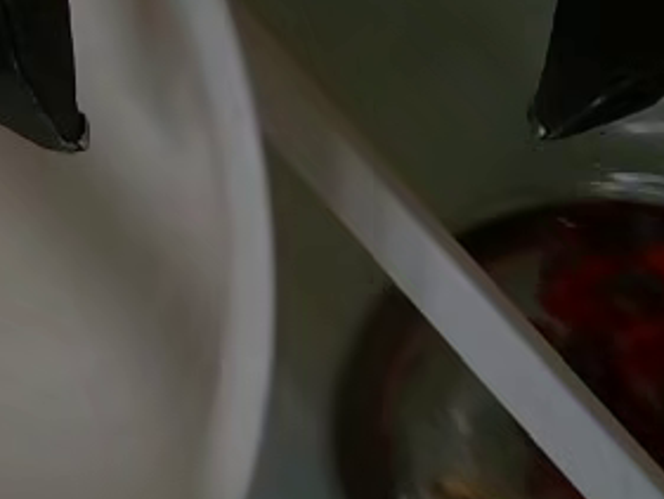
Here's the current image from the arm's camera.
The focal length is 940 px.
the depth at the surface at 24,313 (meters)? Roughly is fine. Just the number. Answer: 0.15
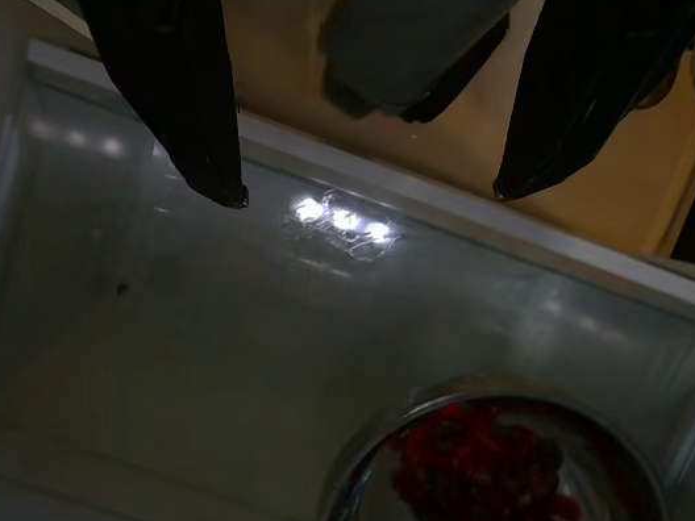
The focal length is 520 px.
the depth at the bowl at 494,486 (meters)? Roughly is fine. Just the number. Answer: 0.31
